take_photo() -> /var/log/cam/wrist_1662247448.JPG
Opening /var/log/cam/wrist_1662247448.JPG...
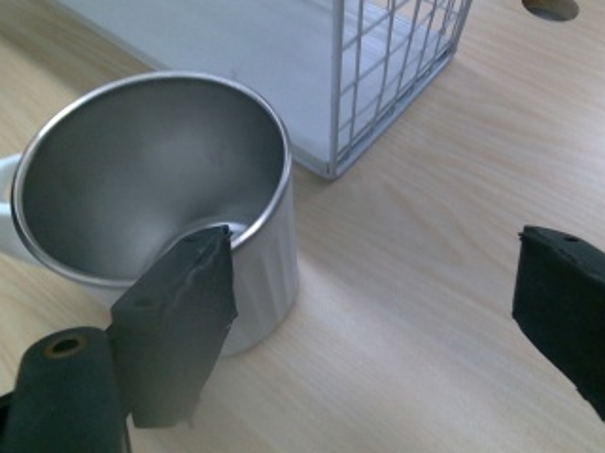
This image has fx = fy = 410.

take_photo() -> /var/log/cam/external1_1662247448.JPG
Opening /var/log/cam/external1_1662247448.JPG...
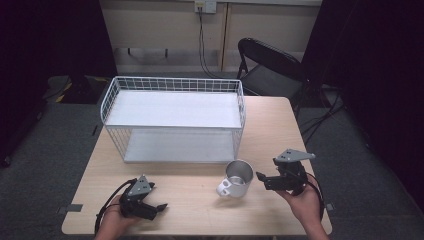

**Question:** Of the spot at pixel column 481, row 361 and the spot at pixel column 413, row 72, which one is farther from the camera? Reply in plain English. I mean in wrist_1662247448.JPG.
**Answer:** When the spot at pixel column 413, row 72 and the spot at pixel column 481, row 361 are compared by camera distance, the farther is the spot at pixel column 413, row 72.

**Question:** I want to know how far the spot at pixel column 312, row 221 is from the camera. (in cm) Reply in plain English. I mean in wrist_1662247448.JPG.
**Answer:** Looking through the camera, the spot at pixel column 312, row 221 is about 24.0 cm away.

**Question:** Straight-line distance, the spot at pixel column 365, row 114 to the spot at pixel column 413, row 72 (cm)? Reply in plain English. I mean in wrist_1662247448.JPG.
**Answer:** The Euclidean distance from the spot at pixel column 365, row 114 to the spot at pixel column 413, row 72 measures 5.5 cm.

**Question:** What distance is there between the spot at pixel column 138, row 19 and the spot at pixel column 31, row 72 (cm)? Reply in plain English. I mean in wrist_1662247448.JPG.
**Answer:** The segment joining the spot at pixel column 138, row 19 and the spot at pixel column 31, row 72 has a length of 8.7 cm.

